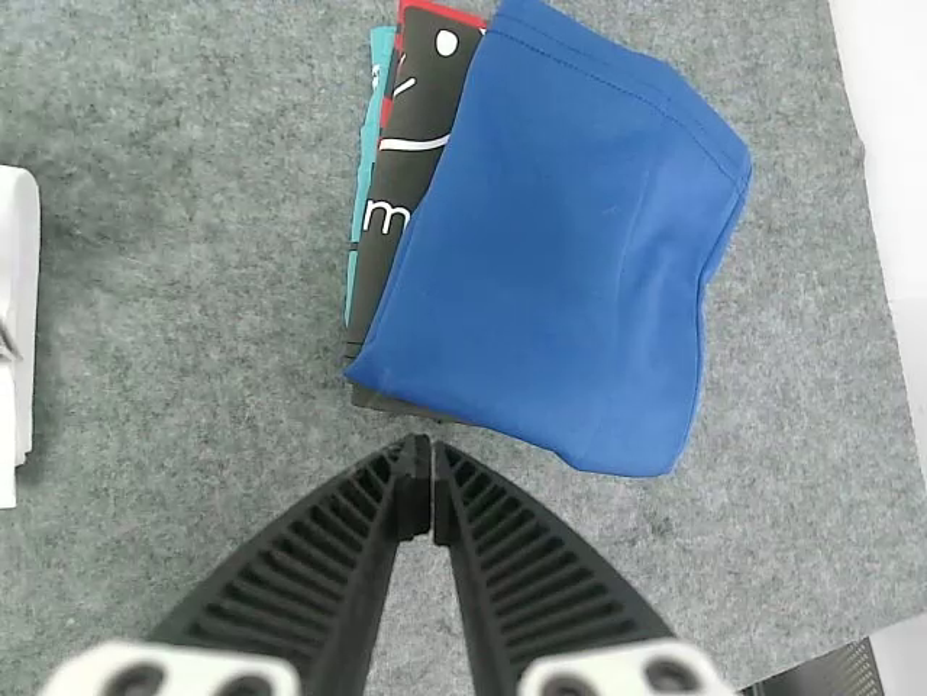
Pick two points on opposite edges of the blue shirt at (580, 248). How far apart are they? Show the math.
Physical span ≈ 16.5 cm
Opposite edges: (505, 433), (657, 61)
Apparent span = sqrt((657 - 505)^2 + (433 - 61)^2) = 402 px
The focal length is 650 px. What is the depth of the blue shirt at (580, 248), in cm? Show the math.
Distance = focal length * physical span / apparent span = 650 * 16.5 / 402 = 26.7 cm
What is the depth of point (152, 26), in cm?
29.4
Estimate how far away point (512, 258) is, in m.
0.263
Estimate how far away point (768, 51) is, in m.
0.404
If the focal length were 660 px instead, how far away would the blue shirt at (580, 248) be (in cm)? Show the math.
Distance = focal length * physical span / apparent span = 660 * 16.5 / 402 = 27.1 cm
